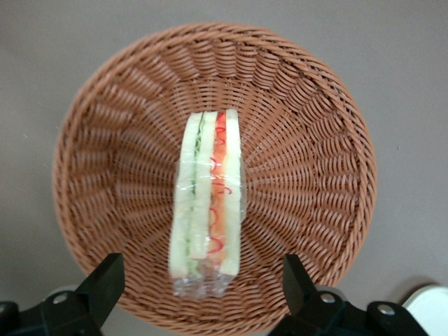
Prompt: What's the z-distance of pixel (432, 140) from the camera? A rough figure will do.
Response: 297 mm.

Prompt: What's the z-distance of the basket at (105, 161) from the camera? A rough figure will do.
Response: 277 mm.

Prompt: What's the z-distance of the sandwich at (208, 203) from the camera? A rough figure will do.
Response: 201 mm.

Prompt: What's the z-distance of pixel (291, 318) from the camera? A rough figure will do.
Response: 87 mm.

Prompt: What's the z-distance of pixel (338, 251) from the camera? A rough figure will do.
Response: 258 mm.

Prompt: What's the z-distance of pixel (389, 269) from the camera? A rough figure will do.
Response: 322 mm.

